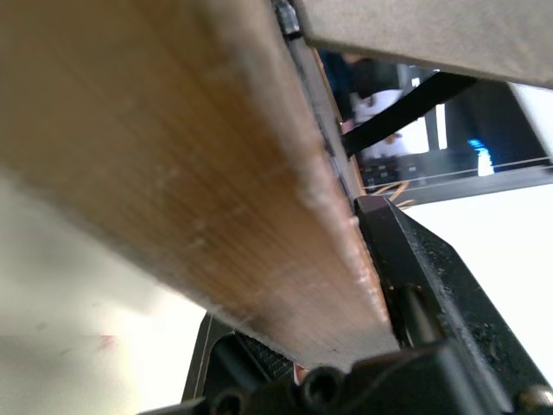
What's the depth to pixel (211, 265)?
2.4 inches
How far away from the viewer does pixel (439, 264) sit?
2.7 inches
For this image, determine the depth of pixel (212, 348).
3.0 inches
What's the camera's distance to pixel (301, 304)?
2.7 inches
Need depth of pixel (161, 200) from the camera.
2.0 inches
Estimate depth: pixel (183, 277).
2.4 inches
